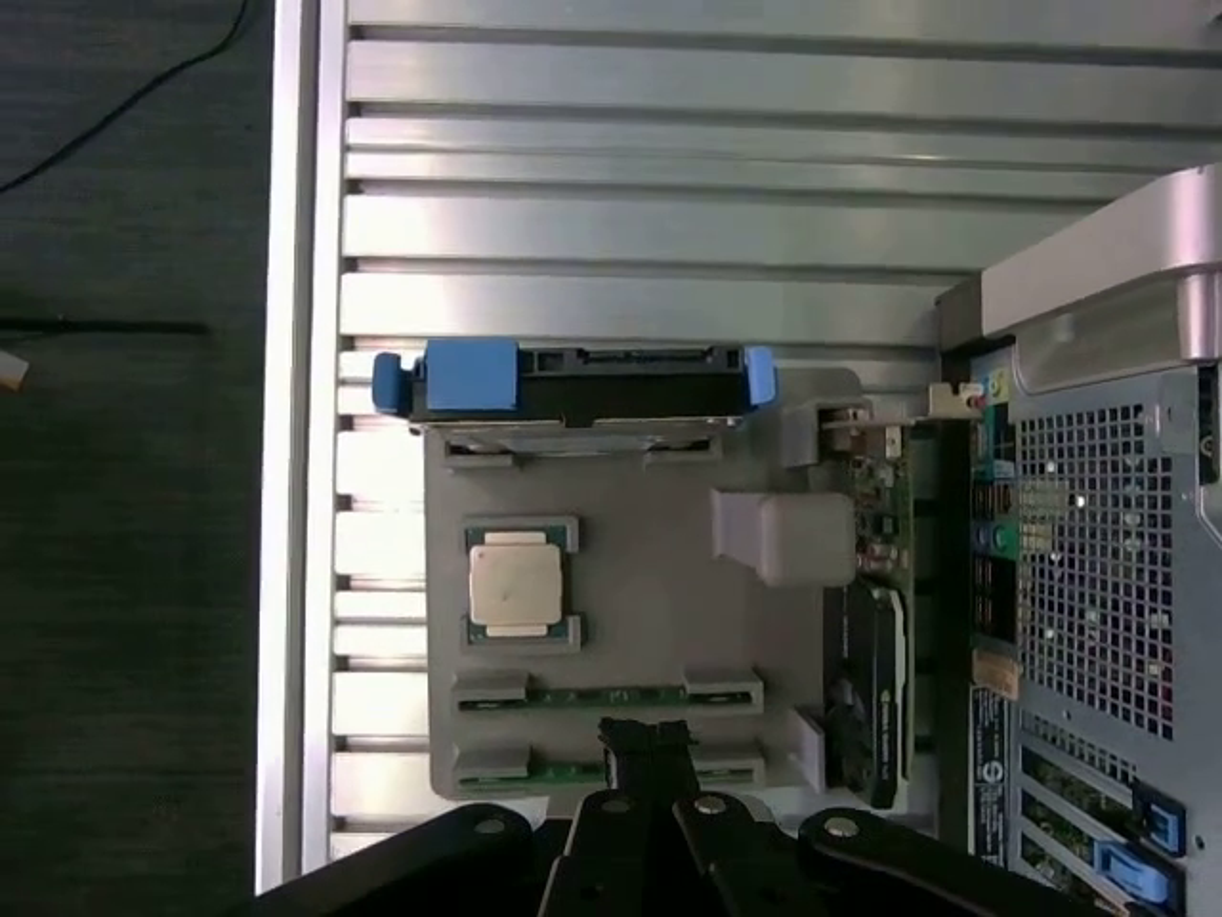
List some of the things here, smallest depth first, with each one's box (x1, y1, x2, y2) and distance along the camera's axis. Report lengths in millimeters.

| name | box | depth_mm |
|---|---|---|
| green RAM module | [458, 762, 756, 793] | 352 |
| green RAM module | [458, 686, 752, 713] | 359 |
| black cable | [0, 317, 210, 346] | 1100 |

